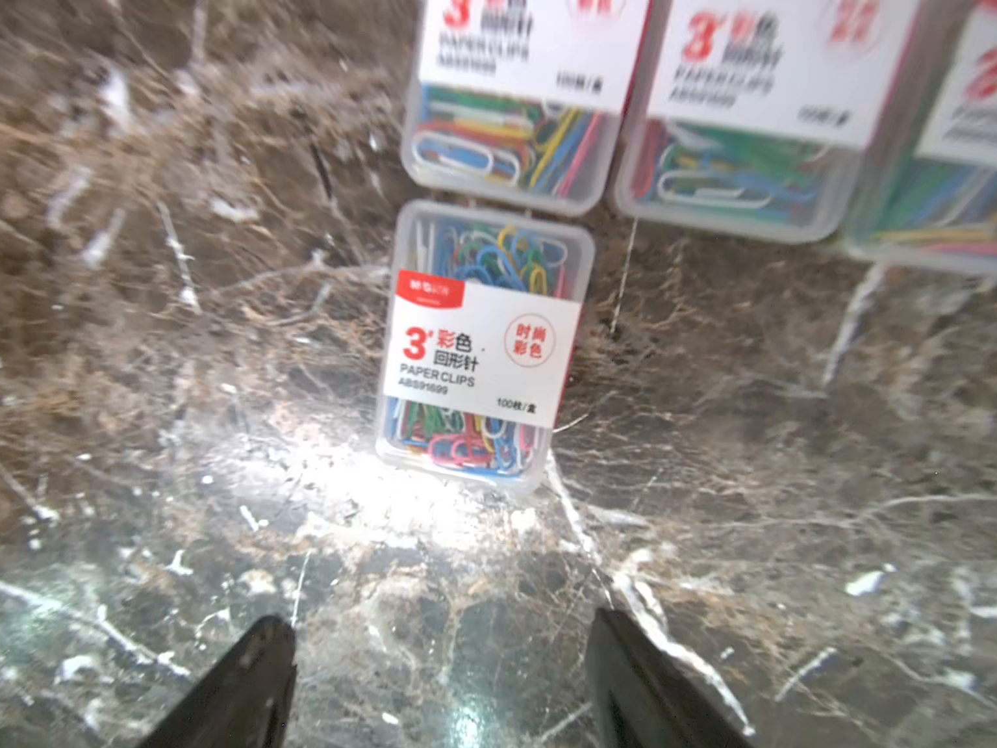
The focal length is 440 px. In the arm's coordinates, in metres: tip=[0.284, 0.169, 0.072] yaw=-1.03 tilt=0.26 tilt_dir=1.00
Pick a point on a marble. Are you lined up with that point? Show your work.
Marble: at (137, 182)
Going straight down, the gripper lands at: (464, 498)
Error right in the picture ~ -0.109 m
Error up in the picture ~ 0.098 m
Picture right, in the arm's axes = (cos(yaw), sin(yaw)) = (cos(-1.03), sin(-1.03)) = (0.515, -0.857)
Picture up, in the arm's axes = (-sin(yaw), cos(yaw)) = (0.857, 0.515)
Move = error right * picture right + error up * picture up = -0.109 * (0.515, -0.857) + 0.098 * (0.857, 0.515) = (0.028, 0.144) m
Target = tip + move = (0.284, 0.169) + (0.028, 0.144) = (0.312, 0.313) m
Length of the move = sqrt(0.028**2 + 0.144**2) = 0.147 m
Lined up (within 0.02 m)? 0.147 >= 0.02, so no
